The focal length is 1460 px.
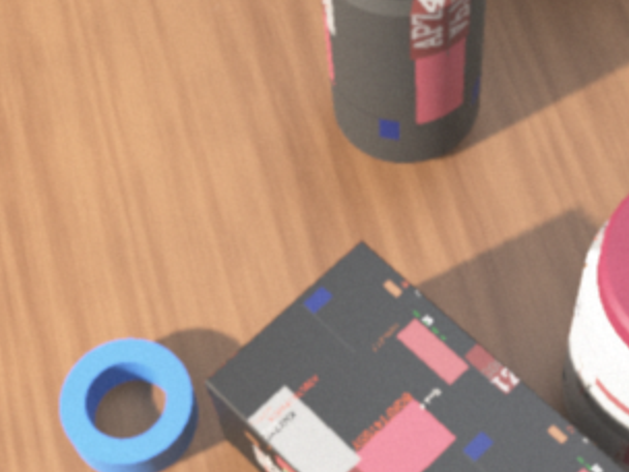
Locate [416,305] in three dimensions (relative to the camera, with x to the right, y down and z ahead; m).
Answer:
(0.037, 0.025, 0.520)

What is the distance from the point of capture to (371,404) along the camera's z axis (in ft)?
1.653

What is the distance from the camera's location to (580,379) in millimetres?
519

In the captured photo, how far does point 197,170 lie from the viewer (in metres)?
0.624

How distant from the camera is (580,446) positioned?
1.614 feet

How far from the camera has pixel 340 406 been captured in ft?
1.654

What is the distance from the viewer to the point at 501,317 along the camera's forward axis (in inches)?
22.95

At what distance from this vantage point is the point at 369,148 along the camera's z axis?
1.997ft

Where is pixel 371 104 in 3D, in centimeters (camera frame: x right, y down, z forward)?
(2.2, -5.2, 57.7)

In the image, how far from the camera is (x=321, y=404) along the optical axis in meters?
0.505

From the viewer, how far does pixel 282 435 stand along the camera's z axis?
0.501 metres

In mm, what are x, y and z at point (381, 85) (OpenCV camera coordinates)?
(26, -57, 562)
